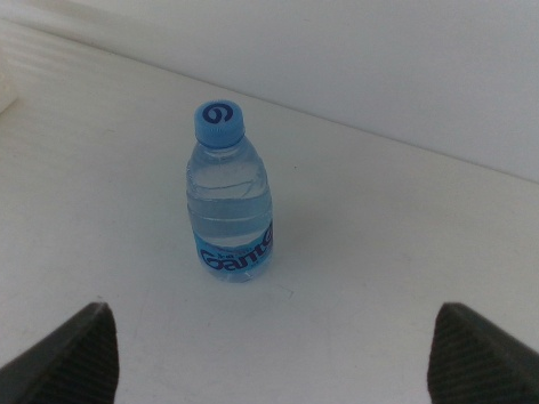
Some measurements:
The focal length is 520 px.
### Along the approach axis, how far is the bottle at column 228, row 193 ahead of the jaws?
23.9 cm.

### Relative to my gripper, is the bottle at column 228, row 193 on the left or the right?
Left.

